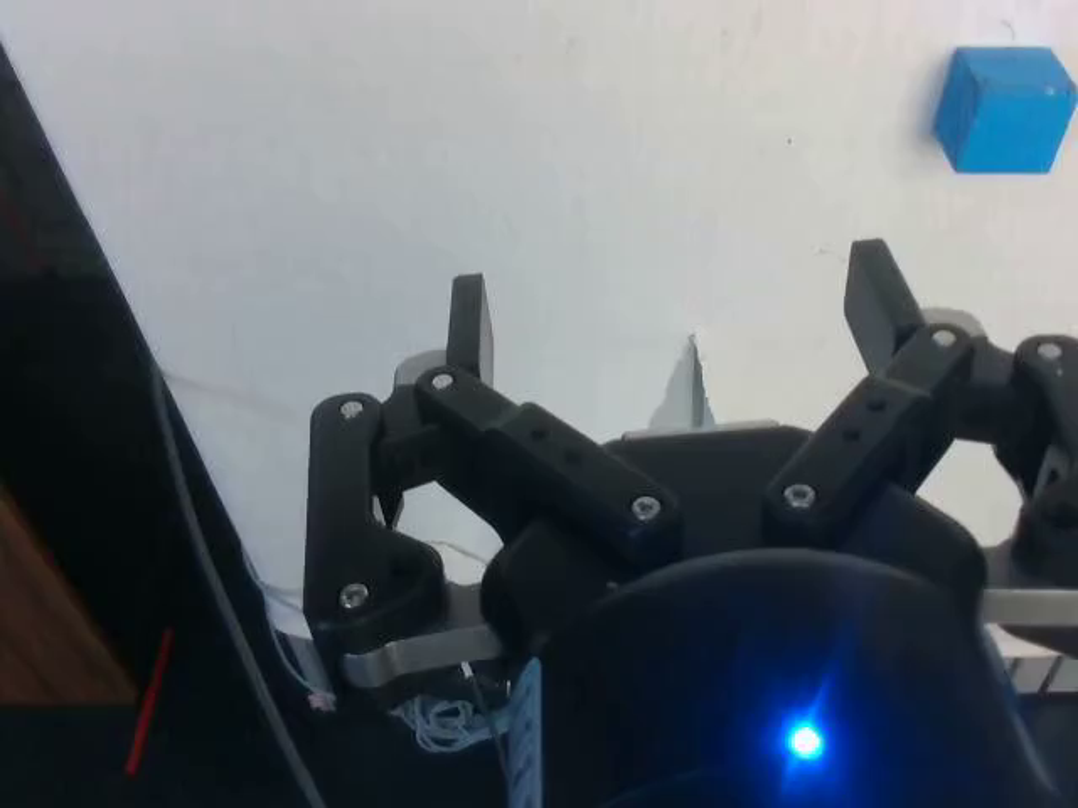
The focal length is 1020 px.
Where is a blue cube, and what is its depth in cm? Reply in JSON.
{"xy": [1006, 108], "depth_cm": 52.0}
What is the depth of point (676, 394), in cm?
73.7
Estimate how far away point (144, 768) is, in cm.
113.3
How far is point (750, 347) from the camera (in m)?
0.705
